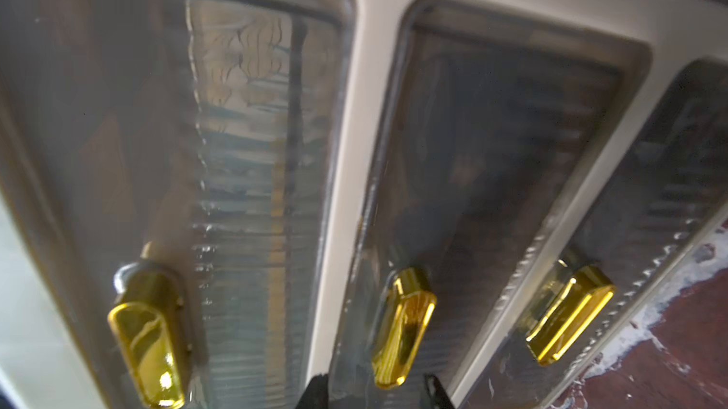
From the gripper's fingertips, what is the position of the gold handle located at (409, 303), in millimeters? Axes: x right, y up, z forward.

(12, 22, 6)

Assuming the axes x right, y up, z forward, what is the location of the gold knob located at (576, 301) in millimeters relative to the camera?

(80, -35, 125)

